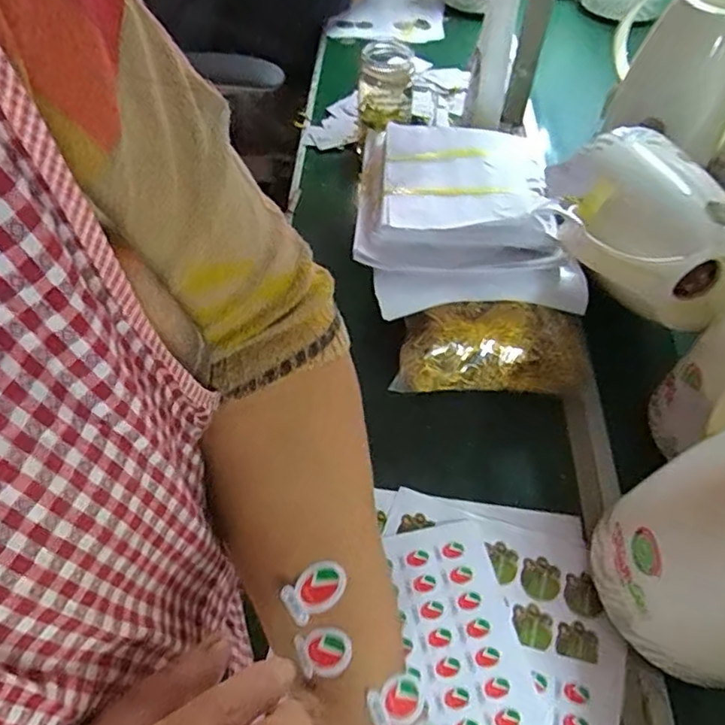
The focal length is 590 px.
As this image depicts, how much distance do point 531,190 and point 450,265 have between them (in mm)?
141

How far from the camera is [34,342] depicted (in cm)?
17.7

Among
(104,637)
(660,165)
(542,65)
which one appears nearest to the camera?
(104,637)

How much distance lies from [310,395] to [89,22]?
0.586ft

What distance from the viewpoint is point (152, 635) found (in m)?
0.24

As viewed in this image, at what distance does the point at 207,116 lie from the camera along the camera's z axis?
0.24m

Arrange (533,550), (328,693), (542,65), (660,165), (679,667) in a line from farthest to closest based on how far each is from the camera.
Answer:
(542,65)
(660,165)
(533,550)
(679,667)
(328,693)

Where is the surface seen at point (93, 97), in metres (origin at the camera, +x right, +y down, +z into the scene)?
(-0.086, -0.085, 0.188)

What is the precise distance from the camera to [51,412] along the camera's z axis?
0.18m

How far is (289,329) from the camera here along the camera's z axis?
304mm

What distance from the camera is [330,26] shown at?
1125 mm

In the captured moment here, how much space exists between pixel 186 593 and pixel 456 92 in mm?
945

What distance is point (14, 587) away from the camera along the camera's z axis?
17.9 cm

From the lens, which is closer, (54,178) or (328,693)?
(54,178)

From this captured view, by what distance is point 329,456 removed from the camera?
0.29m

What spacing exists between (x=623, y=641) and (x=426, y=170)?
0.52 metres

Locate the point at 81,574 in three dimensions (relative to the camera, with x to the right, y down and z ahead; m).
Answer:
(-0.095, 0.072, 0.199)

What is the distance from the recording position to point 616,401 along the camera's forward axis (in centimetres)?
78.0

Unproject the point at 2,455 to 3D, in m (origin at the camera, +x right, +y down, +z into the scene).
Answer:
(-0.104, 0.027, 0.169)

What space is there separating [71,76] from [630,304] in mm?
553

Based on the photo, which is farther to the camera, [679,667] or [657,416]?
[657,416]

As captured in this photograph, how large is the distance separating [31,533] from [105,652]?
2.90 inches

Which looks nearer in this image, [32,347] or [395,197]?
[32,347]
